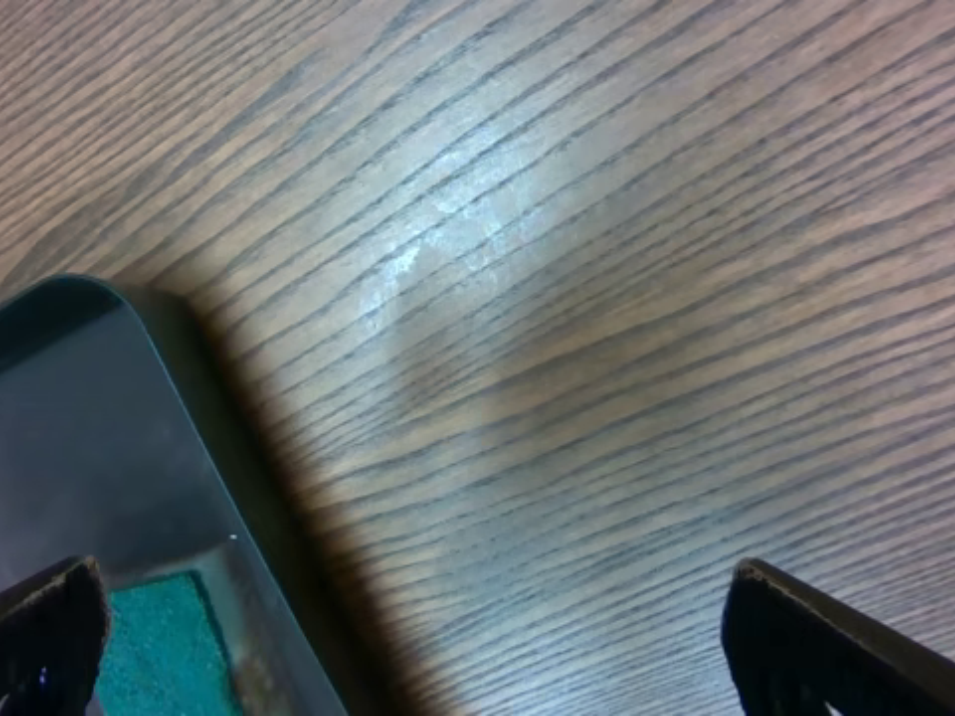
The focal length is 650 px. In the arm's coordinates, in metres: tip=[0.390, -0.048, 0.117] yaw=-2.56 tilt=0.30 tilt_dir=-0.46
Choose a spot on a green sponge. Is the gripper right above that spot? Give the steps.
Green sponge: at (164, 667)
Where the gripper would land: (470, 398)
Offset right in the image ≈ -0.101 m
Offset up in the image ≈ -0.094 m
Image right, in the arm's axes = (cos(yaw), sin(yaw)) = (cos(-2.56), sin(-2.56)) = (-0.836, -0.549)
Image up, in the arm's axes = (-sin(yaw), cos(yaw)) = (0.549, -0.836)
Move = offset right × image right + offset up × image up = -0.101 × (-0.836, -0.549) + (-0.094) × (0.549, -0.836) = (0.033, 0.134) m
New position = tip + move = (0.390, -0.048) + (0.033, 0.134) = (0.423, 0.086) m
Distance to move = √(0.033² + 0.134²) = 0.138 m
Lined up (within 0.02 m)? 0.138 ≥ 0.02, so no
